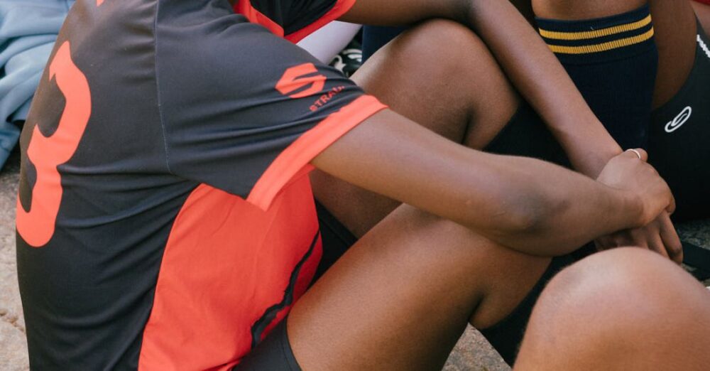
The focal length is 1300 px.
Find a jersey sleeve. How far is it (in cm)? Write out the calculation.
Location: (250, 109)
Edges: (159, 92), (383, 107)
Span in the image = √((383 − 159)² + (107 − 92)²) = 225 px
Physical span ≈ 24.0 cm
Distance from the camera = focal length × physical span / span in the image = 1300 × 24.0 / 225 = 138.7 cm
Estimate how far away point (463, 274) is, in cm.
150.9
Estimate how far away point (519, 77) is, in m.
1.76
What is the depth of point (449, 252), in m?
1.51
